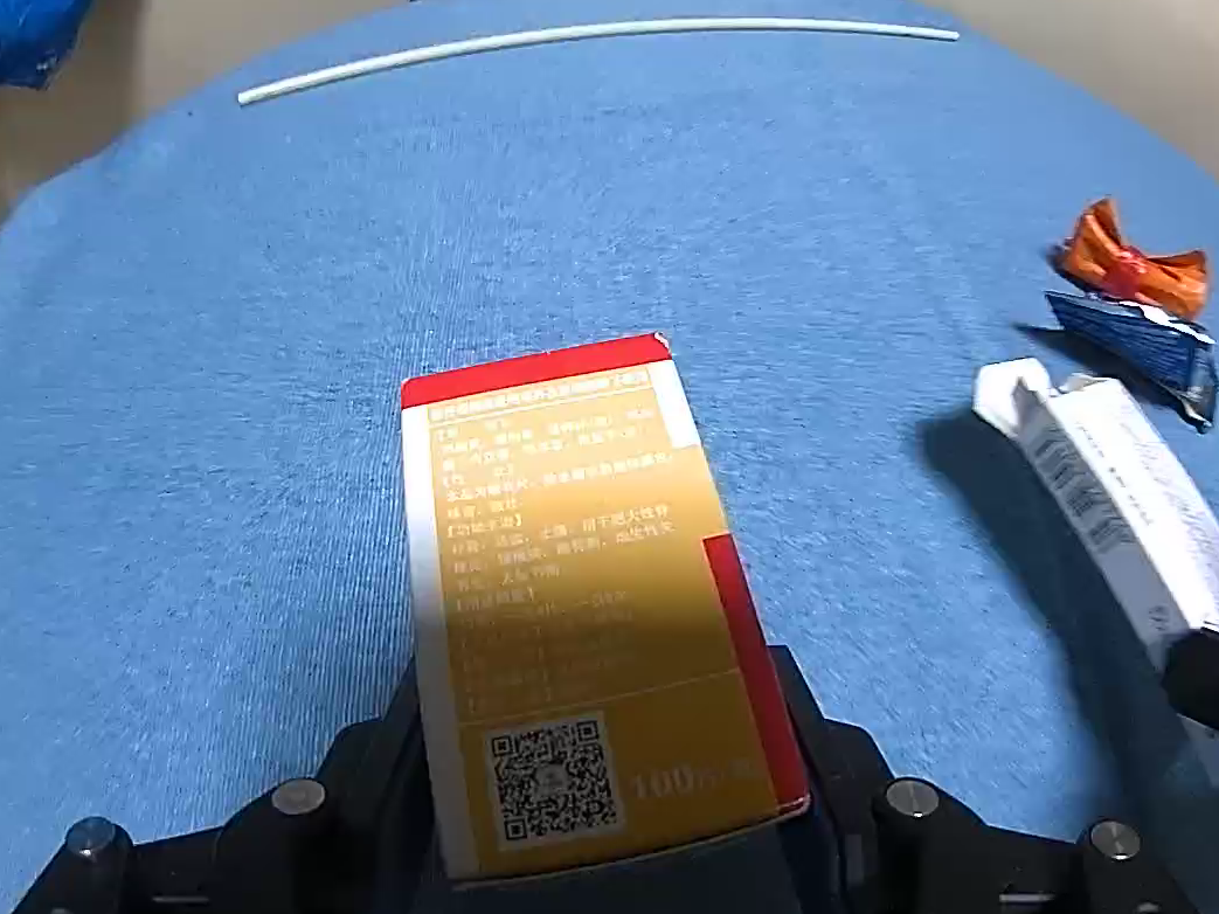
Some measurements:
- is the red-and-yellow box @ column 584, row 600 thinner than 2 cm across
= No.
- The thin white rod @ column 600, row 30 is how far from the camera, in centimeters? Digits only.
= 39.2
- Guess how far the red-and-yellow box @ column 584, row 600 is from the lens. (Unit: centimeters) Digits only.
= 9.6
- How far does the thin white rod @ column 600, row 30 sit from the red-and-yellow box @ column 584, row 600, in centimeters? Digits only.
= 42.0
